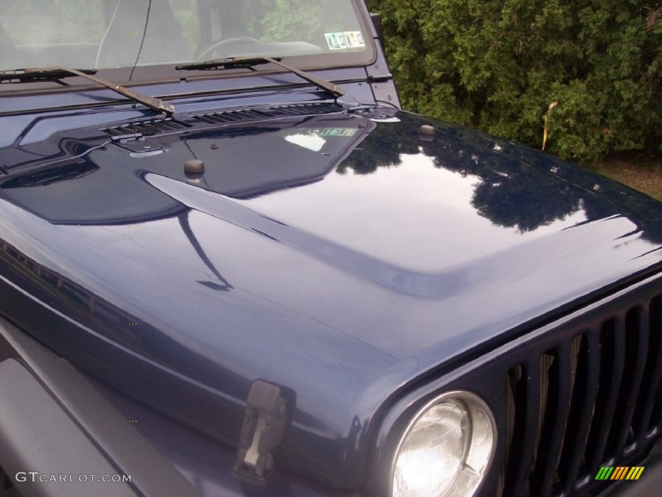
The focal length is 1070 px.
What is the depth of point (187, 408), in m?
2.575
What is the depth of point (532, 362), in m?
2.578
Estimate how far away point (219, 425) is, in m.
2.529
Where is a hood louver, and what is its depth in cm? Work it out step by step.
Position in the image: (220, 119)
Edge pixels: (103, 131), (339, 105)
Size in pixels = √((339 - 103)² + (131 - 105)²) = 237 px
Actual size ≈ 77.9 cm
Distance from the camera = focal length × actual size / size in pixels = 1070 × 77.9 / 237 = 351.7 cm
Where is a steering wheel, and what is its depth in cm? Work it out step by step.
Position in the image: (226, 43)
Edge pixels: (196, 57), (258, 39)
Size in pixels = √((258 - 196)² + (57 - 39)²) = 65 px
Actual size ≈ 23.4 cm
Distance from the camera = focal length × actual size / size in pixels = 1070 × 23.4 / 65 = 385.2 cm
